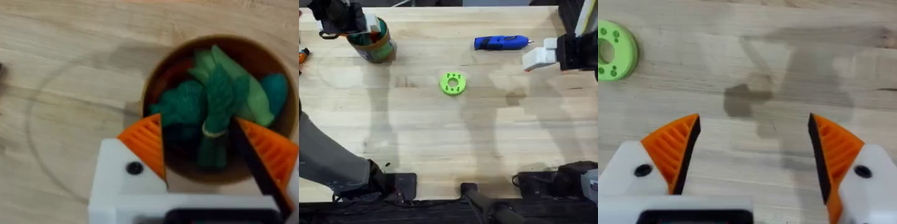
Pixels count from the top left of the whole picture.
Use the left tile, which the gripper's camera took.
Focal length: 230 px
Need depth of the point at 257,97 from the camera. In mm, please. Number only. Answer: 203
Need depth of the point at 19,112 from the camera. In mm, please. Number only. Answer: 303
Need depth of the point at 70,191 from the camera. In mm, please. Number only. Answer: 311
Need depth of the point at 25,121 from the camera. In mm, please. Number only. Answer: 304
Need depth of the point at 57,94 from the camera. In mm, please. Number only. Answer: 301
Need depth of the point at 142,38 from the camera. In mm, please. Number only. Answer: 295
